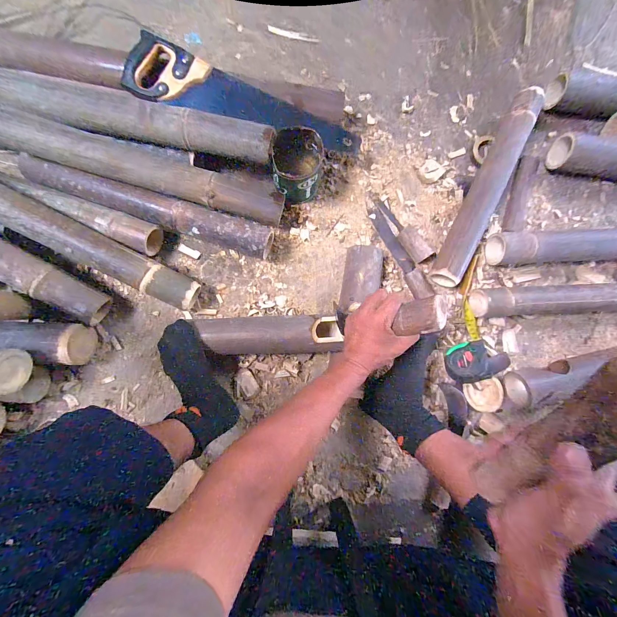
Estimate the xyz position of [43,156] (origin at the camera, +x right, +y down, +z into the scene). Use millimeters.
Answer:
(-488, -280, 520)

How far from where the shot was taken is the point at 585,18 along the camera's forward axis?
698 millimetres

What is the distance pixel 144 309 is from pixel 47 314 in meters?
0.15

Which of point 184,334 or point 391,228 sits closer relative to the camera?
point 184,334

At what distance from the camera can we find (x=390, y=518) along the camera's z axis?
1.889 feet

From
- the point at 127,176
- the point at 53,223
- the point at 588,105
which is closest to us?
the point at 53,223

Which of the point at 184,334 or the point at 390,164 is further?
the point at 390,164

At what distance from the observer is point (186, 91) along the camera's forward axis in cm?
53.0

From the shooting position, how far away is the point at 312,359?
610 millimetres

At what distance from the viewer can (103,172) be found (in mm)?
545

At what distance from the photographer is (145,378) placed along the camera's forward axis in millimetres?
584

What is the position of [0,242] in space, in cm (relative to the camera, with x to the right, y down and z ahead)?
(-52.8, -11.3, 48.4)

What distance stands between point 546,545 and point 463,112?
0.95 metres

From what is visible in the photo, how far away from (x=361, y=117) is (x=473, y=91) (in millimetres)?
281

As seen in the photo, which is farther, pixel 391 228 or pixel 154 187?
pixel 391 228

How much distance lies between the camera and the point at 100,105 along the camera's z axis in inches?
20.13

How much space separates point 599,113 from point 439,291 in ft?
1.76

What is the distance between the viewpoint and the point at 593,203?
66.6 cm

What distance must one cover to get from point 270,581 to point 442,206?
78.6cm

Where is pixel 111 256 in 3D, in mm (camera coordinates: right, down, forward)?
(-365, -96, 523)

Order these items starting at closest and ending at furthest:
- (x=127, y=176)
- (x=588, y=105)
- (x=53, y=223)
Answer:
(x=53, y=223) → (x=127, y=176) → (x=588, y=105)

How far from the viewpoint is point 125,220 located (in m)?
0.55

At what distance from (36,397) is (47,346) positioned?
102 mm
